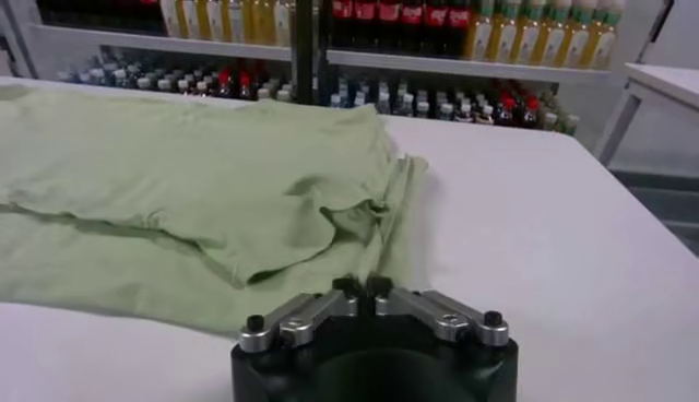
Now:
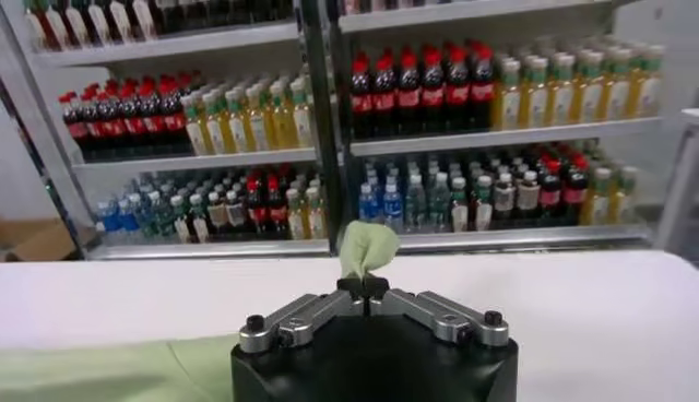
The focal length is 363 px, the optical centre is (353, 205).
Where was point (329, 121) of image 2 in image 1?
[309, 23]
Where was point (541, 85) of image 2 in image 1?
[512, 22]
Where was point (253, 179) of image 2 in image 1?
[226, 74]
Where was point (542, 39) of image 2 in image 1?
out of view
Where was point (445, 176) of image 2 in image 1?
[411, 97]
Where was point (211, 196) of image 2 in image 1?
[180, 83]
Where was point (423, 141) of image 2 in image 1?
[396, 59]
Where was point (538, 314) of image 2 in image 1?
[453, 150]
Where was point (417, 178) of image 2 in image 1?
[386, 96]
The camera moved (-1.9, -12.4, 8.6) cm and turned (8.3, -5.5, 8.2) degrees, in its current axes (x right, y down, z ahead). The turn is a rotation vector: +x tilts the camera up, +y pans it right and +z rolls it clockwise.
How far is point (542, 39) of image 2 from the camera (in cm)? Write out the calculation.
Same point in image 1: out of view, so can't triangulate
Depth by eye ≈ 127.2 cm
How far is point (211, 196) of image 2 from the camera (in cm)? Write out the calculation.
Same point in image 1: (180, 83)
Lens distortion: small
Without the rotation = (180, 83) rotated by (-8.3, 5.5, -8.2) degrees = (215, 164)
Parallax in y = 164 - 196 = -32 px
Pixels from centre = 164 - 205 = -41 px
Depth = (focal length · move down - pixels from centre · move ahead) / parallax = (363 · (-12.4) - (-41) · 8.6) / (-32) = (-4501.2 - (-352.6)) / (-32) = -4148.6 / (-32) = 129.6 cm
